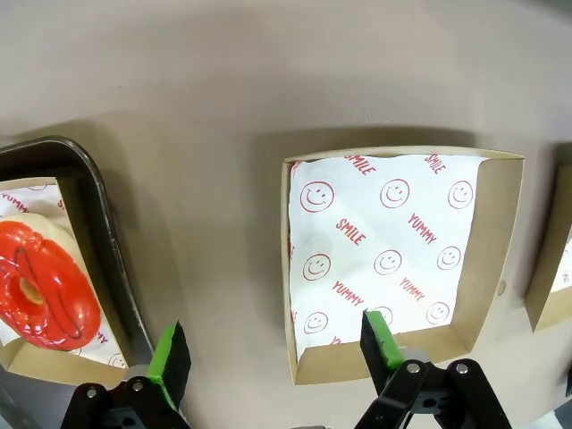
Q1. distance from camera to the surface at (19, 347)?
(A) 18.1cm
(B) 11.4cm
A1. (A)

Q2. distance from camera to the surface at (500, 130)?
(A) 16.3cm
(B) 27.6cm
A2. (A)

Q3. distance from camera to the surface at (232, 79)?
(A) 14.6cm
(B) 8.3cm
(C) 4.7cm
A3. (A)

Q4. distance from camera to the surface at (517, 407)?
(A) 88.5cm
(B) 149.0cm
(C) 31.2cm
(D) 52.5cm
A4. (C)

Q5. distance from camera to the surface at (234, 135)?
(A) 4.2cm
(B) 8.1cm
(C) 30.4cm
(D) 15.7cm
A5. (D)

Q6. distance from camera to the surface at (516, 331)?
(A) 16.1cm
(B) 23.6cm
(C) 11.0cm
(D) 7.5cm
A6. (B)

